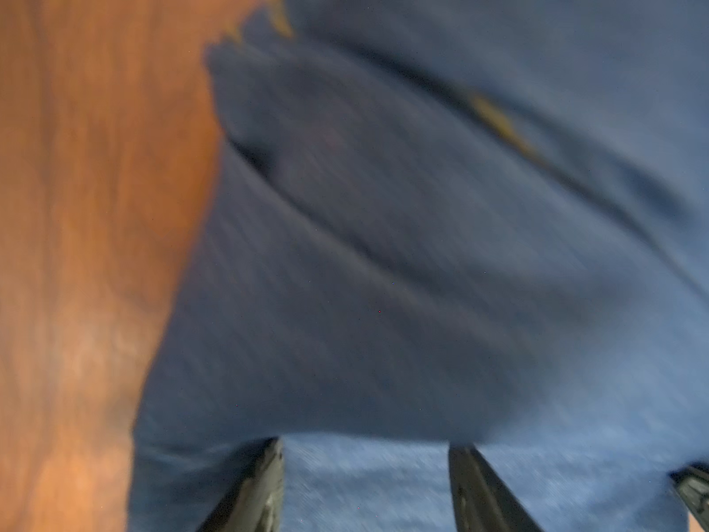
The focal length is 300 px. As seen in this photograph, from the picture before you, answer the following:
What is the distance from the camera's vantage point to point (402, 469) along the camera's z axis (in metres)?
0.11

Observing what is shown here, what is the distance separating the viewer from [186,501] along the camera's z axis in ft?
0.32

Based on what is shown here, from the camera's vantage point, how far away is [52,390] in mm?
77

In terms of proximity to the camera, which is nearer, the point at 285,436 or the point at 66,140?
the point at 66,140

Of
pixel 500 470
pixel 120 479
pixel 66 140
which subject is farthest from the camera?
pixel 500 470

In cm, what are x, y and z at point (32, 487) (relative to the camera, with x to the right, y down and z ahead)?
(-8.6, 5.5, 8.2)

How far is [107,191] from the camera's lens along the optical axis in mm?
69

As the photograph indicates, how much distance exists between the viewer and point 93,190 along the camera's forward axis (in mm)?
68

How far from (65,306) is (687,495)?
1.022 feet

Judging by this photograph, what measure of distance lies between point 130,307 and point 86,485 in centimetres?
5.4

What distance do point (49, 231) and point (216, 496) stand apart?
0.280 feet

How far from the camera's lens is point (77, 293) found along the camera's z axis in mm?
73

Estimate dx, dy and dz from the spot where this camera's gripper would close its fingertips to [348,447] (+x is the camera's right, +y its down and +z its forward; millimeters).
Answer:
(-6, 6, 11)

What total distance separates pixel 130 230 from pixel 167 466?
67 millimetres

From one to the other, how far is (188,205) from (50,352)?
0.05 m

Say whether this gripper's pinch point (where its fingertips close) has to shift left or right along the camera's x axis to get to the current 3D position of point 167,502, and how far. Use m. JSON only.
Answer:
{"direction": "left", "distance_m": 0.062}

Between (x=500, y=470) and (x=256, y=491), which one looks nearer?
(x=256, y=491)

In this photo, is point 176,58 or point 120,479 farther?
point 120,479

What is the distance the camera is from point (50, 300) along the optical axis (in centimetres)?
7.1

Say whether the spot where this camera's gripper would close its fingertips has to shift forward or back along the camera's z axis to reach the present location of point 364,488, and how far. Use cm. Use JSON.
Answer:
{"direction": "forward", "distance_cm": 2.0}

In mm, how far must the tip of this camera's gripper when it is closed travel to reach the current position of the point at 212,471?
49

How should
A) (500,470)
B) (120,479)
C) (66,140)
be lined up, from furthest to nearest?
(500,470) → (120,479) → (66,140)

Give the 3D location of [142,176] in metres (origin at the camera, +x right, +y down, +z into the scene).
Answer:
(-0.047, -0.019, 0.070)

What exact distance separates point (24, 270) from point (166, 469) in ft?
0.21

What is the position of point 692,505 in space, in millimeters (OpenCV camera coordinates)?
(206, 135, 166)

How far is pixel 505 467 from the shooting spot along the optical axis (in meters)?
0.12

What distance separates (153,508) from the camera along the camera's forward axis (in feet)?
0.31
